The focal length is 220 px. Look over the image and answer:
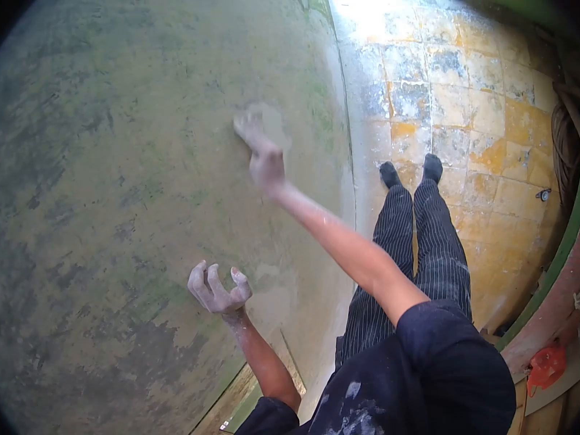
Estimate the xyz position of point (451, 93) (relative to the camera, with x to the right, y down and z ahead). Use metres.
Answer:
(0.705, -0.558, 0.672)

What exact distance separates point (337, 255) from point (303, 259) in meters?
0.357

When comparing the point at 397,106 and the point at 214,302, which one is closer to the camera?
the point at 214,302

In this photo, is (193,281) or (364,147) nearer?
(193,281)

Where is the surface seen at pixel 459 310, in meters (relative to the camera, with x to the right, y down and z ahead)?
(0.218, 0.116, 0.205)

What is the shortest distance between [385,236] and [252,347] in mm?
666

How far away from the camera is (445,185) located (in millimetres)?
915

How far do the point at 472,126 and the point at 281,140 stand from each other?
2.957ft

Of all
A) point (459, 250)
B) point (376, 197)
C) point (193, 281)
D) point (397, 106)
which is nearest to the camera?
point (193, 281)

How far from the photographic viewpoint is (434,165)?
2.897 feet

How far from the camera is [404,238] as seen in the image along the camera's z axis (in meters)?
0.776

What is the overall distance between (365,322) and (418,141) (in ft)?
2.774

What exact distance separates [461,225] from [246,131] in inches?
46.67

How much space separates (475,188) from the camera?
82.4 cm

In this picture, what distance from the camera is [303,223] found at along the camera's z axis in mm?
395

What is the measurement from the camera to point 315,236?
15.21 inches

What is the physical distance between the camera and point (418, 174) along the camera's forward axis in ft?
3.163

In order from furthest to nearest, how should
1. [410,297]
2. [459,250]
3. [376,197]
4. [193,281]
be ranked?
[376,197]
[459,250]
[193,281]
[410,297]

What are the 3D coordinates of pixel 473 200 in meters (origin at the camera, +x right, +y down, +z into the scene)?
(0.942, -0.104, 0.856)

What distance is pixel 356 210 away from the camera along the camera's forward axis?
1261 millimetres

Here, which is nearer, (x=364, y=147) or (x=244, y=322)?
(x=244, y=322)

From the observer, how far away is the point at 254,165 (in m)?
0.407

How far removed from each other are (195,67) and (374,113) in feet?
2.911
